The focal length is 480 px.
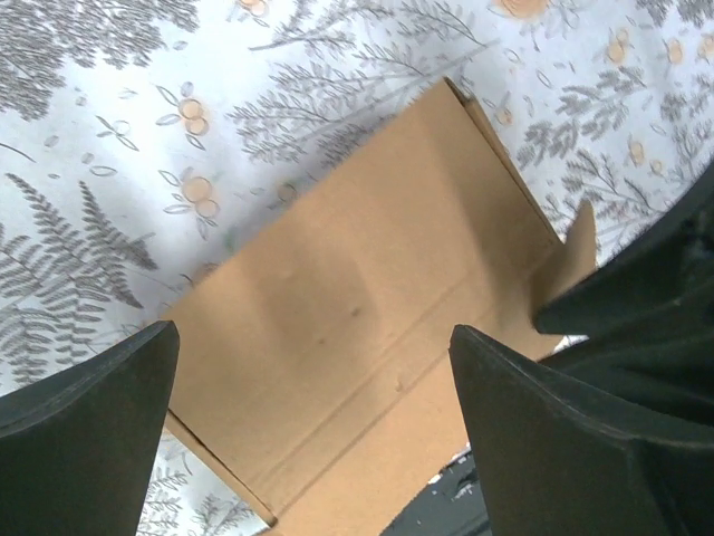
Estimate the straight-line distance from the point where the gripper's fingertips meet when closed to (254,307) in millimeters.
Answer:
43

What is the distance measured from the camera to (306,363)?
19.0 cm

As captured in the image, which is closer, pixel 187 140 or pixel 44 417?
pixel 44 417

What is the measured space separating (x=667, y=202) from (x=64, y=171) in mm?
351

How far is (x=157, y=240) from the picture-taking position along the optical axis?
0.706 ft

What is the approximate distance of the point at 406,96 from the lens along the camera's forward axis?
254mm

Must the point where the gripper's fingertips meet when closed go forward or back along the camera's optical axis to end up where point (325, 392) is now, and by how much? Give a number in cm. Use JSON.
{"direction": "forward", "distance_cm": 4.5}

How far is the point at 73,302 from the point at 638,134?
335 millimetres

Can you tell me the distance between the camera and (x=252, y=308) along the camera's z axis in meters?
0.182

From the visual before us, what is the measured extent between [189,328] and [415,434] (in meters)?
0.106

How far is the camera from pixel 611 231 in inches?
12.18

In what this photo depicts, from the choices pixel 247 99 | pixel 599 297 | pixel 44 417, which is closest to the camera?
pixel 44 417

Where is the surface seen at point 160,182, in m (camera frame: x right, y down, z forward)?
(-0.091, -0.039, 0.214)

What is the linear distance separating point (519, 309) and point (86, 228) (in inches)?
7.79

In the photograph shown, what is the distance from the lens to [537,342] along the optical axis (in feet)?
0.752

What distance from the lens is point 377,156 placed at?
19.7 cm

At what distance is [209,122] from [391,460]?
0.172 meters

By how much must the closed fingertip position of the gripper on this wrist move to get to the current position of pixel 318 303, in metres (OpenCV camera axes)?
(-0.003, -0.006, 0.042)

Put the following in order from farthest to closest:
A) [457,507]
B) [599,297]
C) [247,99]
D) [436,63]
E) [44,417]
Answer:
1. [457,507]
2. [436,63]
3. [247,99]
4. [599,297]
5. [44,417]

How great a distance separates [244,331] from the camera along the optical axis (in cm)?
18.1

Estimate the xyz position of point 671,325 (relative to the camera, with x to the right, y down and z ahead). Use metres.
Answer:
(0.098, 0.018, 0.157)

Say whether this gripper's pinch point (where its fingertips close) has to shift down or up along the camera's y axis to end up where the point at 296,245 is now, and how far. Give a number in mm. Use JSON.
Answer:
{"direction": "up", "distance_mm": 29}

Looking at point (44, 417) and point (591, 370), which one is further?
point (591, 370)

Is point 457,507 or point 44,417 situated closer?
point 44,417

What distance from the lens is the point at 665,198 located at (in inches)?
12.72

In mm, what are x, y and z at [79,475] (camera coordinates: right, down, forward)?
(-52, 39, 85)

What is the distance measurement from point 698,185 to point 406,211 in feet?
0.338
